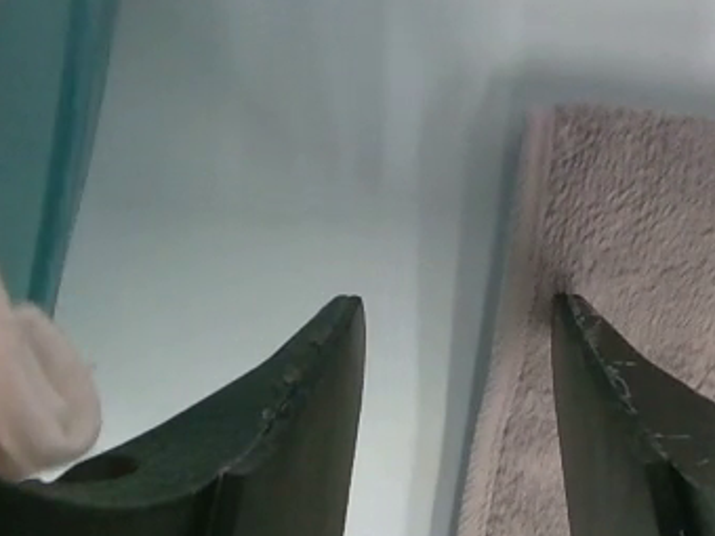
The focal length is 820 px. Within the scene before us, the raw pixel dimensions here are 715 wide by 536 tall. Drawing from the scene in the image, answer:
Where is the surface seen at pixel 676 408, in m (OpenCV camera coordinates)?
(0.035, 0.016, 0.086)

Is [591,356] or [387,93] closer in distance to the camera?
[591,356]

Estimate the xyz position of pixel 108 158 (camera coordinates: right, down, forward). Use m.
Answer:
(-0.049, -0.022, 0.163)

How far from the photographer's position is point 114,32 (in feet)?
0.505

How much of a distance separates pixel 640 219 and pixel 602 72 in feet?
0.094

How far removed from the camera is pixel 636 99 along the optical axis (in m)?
0.141

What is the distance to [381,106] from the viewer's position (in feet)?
0.495

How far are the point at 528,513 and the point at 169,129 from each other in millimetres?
109

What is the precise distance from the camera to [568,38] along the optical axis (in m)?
0.141

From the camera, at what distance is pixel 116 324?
17.5cm

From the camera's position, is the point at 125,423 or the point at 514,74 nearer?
the point at 514,74

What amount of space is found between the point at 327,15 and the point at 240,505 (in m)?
0.102

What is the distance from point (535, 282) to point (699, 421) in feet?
0.244

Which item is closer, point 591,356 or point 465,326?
point 591,356

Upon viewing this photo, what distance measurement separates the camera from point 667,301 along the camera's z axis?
152 millimetres

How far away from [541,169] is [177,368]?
0.087 meters

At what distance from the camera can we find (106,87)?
0.517ft

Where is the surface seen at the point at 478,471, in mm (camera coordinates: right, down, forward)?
(26, 43, 173)

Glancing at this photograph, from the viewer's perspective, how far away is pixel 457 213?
155 mm

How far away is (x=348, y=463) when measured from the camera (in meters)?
0.128

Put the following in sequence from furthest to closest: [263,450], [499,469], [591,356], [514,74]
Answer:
[499,469], [514,74], [591,356], [263,450]

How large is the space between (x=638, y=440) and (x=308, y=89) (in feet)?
0.319

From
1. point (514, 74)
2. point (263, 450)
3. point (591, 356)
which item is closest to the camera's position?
point (263, 450)
